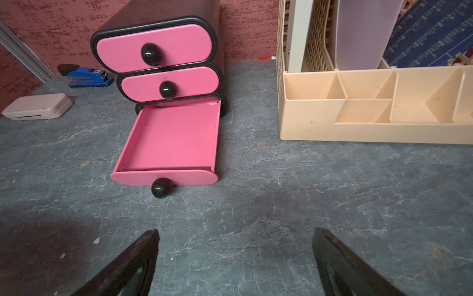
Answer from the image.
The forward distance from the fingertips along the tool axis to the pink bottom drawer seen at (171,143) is 24 centimeters.
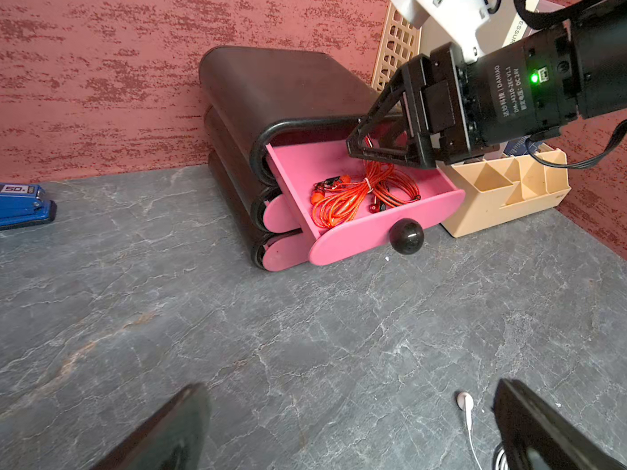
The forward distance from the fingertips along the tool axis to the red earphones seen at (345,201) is 19 centimeters.
